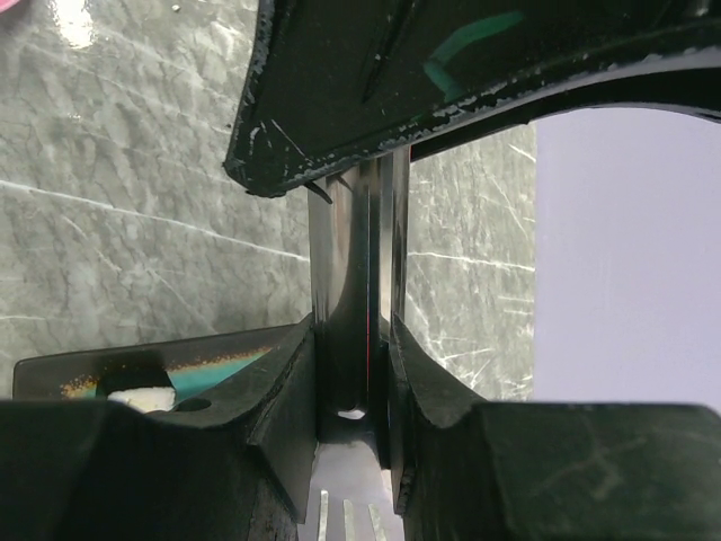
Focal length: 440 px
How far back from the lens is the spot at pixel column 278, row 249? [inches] 14.3
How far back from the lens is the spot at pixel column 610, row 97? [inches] 4.7
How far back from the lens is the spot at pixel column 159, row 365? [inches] 11.6
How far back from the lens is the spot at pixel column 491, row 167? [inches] 20.9
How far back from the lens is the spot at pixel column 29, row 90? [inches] 9.8
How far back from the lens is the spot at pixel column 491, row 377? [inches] 23.0
